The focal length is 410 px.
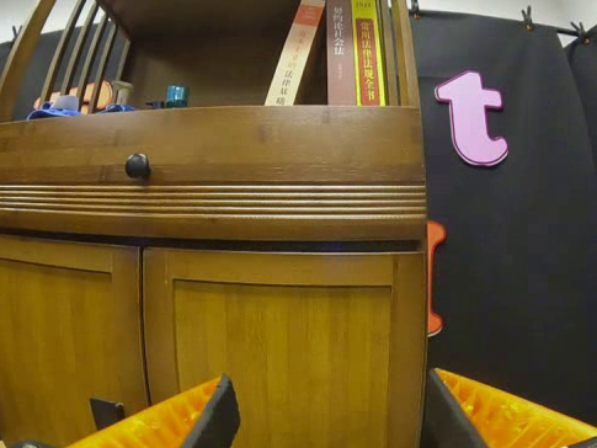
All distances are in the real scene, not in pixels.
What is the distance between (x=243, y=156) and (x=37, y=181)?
253mm

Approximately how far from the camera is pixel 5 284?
0.382 m

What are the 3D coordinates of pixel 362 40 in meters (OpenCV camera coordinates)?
(0.102, -0.334, 0.564)

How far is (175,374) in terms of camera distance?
37.1cm

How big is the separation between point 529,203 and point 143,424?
102.7cm

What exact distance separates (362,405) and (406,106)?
0.356 metres

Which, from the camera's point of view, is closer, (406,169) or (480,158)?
(406,169)

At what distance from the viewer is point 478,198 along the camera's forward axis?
0.914 meters

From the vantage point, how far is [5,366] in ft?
1.217

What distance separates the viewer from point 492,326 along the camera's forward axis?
878 millimetres

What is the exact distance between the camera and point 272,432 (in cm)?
36.2

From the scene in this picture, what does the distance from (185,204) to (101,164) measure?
116 millimetres

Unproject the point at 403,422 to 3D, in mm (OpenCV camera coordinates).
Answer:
(105, 237, 352)

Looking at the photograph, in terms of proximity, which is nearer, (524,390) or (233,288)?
(233,288)

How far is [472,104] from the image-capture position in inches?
36.76

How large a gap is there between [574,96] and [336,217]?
1.037 meters

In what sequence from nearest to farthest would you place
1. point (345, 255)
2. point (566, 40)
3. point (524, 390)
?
point (345, 255), point (524, 390), point (566, 40)

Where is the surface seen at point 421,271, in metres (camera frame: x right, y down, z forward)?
(0.117, 0.053, 0.363)

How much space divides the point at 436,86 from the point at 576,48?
585mm

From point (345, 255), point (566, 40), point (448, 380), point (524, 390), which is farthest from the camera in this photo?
point (566, 40)

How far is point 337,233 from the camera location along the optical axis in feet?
1.209

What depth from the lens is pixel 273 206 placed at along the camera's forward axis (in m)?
0.376
